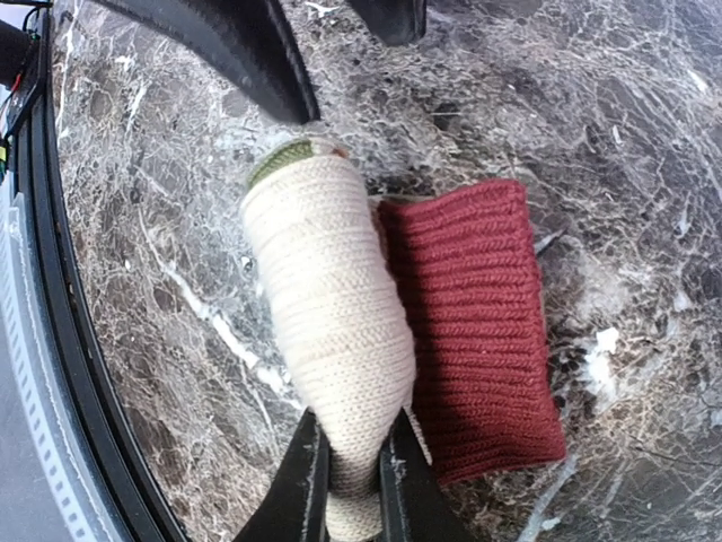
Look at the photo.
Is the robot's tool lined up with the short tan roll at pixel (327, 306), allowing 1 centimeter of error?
No.
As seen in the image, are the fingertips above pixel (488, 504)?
Yes.
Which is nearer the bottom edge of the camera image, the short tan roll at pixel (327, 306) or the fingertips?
The fingertips.
